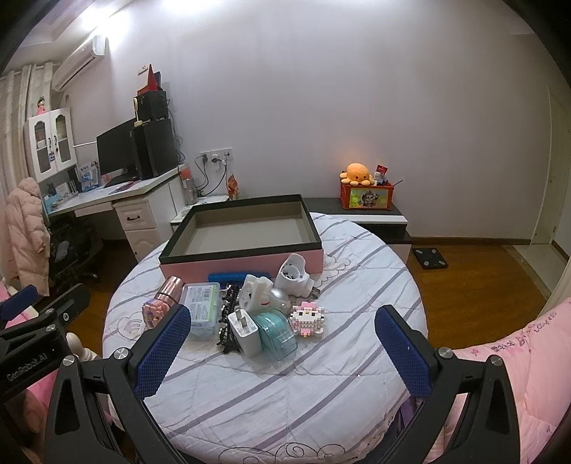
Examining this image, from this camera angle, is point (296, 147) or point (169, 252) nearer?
point (169, 252)

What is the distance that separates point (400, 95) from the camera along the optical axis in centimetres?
105.5

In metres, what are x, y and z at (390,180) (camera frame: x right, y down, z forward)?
(0.782, -0.459, 1.390)

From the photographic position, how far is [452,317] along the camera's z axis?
0.96 metres

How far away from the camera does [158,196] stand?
1165 millimetres

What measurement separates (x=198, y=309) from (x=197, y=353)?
5.9 cm

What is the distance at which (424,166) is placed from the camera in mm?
1289

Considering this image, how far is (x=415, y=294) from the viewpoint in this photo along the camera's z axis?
30.0 cm

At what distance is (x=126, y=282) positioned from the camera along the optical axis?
1.217 ft

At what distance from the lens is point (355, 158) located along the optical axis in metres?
1.34

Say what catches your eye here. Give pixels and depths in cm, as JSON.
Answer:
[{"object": "open pink box", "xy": [246, 259], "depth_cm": 34.5}, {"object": "striped round table", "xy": [286, 393], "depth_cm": 19.8}, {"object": "white charger", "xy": [244, 332], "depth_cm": 22.7}, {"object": "block cat", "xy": [308, 318], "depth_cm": 26.0}]

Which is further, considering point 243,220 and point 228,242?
point 243,220

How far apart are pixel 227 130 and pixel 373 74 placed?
1058 mm

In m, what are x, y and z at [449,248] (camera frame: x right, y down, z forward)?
(1.474, 0.031, 1.522)

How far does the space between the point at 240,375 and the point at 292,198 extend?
1.390 ft

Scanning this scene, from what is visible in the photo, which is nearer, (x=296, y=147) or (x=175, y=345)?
(x=175, y=345)

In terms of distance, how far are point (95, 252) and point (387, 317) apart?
2687 millimetres

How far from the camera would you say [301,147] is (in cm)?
134.8
